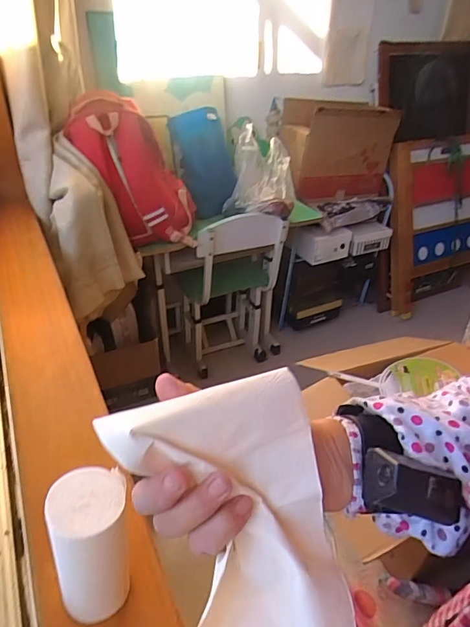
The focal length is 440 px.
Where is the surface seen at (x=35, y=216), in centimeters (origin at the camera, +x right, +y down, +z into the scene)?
(-55.8, -27.1, 123.9)

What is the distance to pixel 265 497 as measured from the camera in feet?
0.914

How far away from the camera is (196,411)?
0.265m

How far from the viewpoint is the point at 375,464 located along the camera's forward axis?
0.280 m

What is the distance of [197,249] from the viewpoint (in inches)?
61.64

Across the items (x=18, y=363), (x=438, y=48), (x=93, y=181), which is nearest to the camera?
(x=18, y=363)

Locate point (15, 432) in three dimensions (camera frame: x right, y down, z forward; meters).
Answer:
(-0.282, 0.153, 0.568)

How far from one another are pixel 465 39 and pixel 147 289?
183.9 centimetres

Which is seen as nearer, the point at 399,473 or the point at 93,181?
the point at 399,473

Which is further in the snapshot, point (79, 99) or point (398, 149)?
point (398, 149)

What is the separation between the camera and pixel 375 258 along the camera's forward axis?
7.314 feet

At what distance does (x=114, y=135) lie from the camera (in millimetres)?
1336

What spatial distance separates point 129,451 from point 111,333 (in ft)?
4.945

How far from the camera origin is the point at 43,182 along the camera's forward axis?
1241mm

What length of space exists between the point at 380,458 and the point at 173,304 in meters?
1.733

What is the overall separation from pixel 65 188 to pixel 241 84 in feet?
2.575

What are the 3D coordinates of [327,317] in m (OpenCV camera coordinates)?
(0.484, 0.019, 2.321)

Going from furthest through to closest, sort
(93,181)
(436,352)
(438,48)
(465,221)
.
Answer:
(465,221), (438,48), (93,181), (436,352)

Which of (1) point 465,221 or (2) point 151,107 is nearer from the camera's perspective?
(2) point 151,107

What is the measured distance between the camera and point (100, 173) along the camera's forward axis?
1327 mm

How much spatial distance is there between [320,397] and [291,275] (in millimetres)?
1135

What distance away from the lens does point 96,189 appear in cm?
122.0

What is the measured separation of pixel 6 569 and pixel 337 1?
162.0 cm
